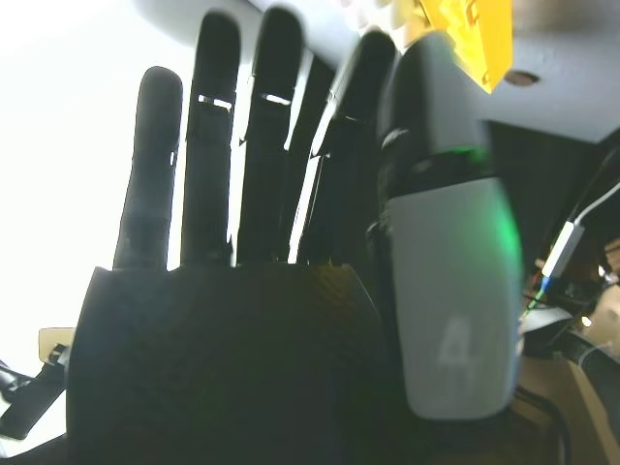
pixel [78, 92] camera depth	362 millimeters.
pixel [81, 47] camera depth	347 millimeters.
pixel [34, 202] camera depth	363 millimeters.
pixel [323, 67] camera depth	692 millimeters.
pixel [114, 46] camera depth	371 millimeters.
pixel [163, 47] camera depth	416 millimeters.
